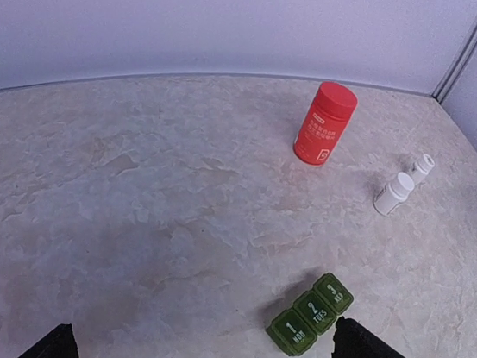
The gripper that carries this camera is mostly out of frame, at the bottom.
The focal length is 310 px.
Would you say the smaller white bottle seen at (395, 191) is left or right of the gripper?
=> Right.
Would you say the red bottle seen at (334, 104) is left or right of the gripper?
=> Right.
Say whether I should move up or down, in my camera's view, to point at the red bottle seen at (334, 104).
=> Up.
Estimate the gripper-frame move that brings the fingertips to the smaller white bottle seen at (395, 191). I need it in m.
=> 0.243 meters to the right, 0.058 meters down and 0.234 meters forward.
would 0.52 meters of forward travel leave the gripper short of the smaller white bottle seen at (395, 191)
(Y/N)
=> N.
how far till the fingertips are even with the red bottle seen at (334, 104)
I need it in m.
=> 0.269 meters.
